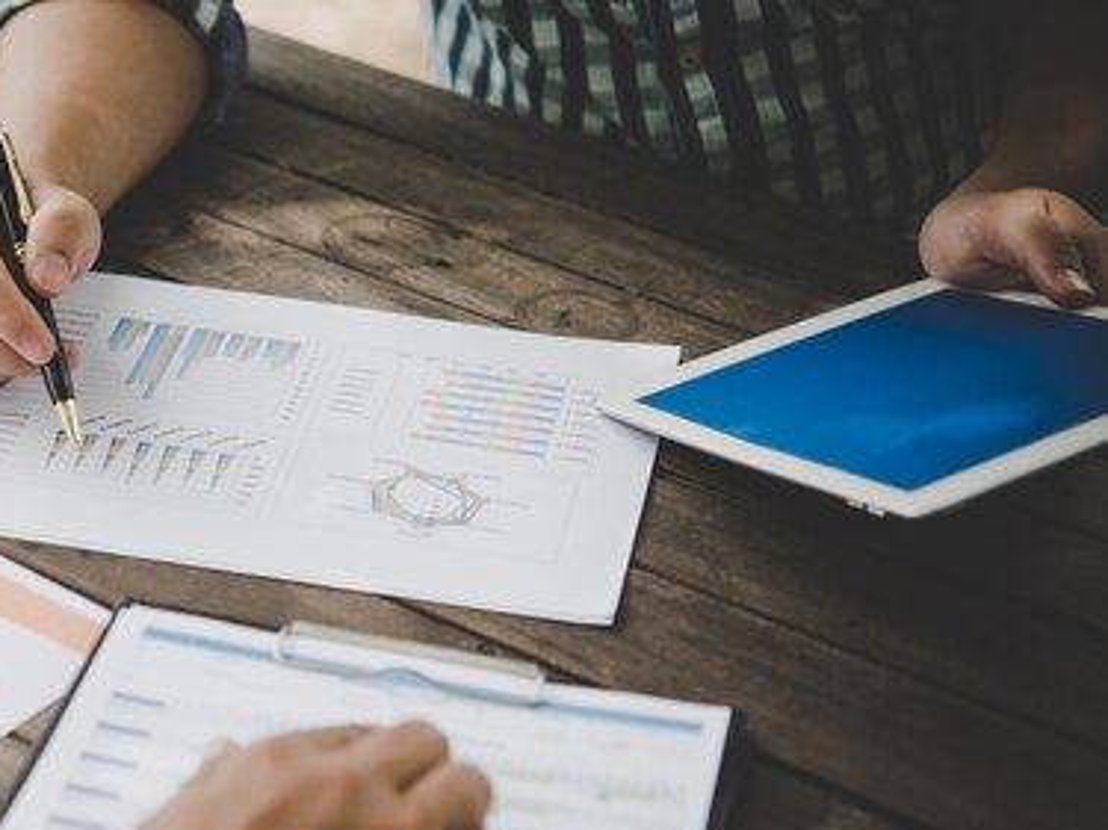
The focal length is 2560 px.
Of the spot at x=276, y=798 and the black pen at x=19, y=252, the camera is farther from the black pen at x=19, y=252.
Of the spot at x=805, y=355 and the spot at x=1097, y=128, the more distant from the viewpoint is the spot at x=1097, y=128.
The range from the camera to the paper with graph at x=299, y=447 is 94.3 cm.
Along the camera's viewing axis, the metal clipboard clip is 84.1 cm out.
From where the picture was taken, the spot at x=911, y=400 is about 92.7 cm away.
